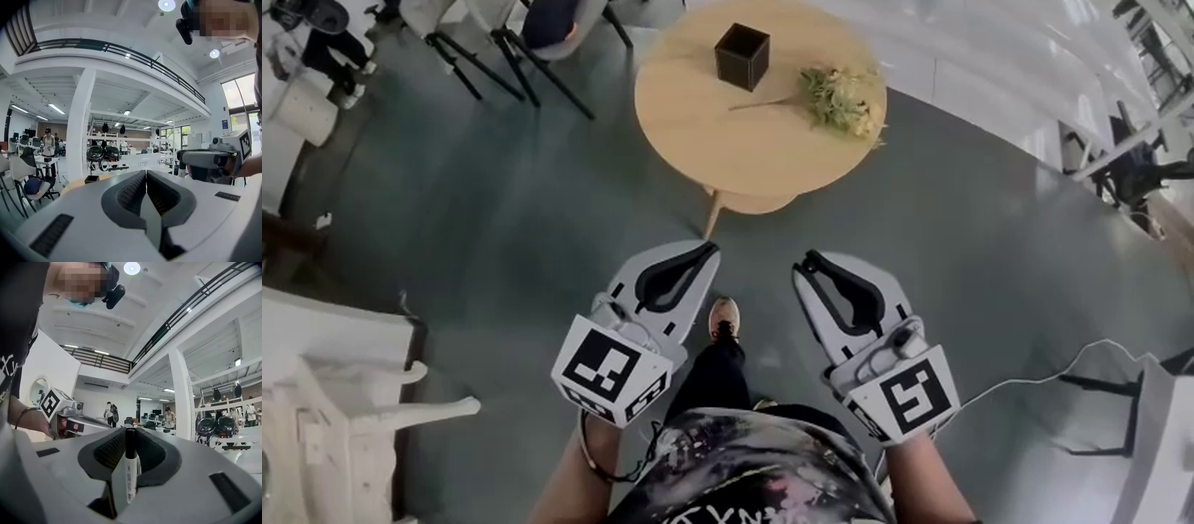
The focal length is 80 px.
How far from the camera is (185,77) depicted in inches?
114.88

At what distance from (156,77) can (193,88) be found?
268.7 centimetres

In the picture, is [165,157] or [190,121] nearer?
[165,157]

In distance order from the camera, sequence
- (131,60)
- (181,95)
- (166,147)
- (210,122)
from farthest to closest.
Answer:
(166,147)
(210,122)
(181,95)
(131,60)

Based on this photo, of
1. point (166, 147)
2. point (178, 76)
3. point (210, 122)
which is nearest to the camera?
point (178, 76)

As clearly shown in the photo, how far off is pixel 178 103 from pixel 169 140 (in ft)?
4.311

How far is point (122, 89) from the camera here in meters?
2.223

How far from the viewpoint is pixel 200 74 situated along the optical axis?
2.926m

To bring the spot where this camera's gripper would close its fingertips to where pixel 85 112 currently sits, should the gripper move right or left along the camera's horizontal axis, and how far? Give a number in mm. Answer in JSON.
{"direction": "left", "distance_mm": 784}

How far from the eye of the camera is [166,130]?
5.981 meters

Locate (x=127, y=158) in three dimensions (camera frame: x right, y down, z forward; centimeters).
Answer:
(-8.8, 57.2, 154.7)

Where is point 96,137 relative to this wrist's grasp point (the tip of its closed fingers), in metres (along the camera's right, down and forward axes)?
(-0.585, 0.056, 1.137)

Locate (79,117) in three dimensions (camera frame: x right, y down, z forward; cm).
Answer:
(-78.1, -20.7, 107.6)

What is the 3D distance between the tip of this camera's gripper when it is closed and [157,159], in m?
1.693

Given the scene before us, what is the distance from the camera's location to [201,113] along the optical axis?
252.8 centimetres

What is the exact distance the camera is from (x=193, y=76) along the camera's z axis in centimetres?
308.3

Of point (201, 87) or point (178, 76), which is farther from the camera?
point (201, 87)

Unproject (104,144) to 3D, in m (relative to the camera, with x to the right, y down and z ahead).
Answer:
(-0.626, 0.305, 1.811)

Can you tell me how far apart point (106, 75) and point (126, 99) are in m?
1.479

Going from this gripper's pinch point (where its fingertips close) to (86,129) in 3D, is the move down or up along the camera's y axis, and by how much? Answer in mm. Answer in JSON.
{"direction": "up", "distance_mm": 84}

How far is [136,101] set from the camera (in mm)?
2839

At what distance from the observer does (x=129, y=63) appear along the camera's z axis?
4.380ft

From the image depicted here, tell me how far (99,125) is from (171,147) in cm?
610.7

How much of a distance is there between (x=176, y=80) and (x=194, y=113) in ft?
6.809

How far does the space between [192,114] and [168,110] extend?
1567 mm

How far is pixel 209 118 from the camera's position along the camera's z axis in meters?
2.874
